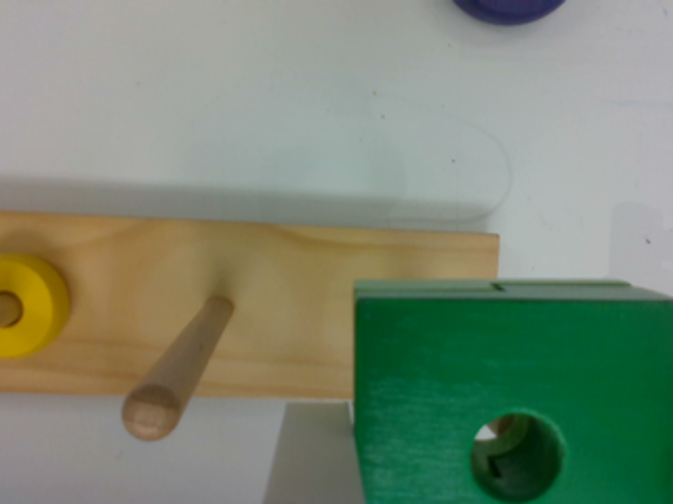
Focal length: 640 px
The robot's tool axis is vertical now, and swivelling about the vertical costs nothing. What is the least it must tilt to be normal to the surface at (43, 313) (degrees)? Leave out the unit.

3

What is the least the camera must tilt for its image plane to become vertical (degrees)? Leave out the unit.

85

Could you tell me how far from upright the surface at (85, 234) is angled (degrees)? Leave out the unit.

90

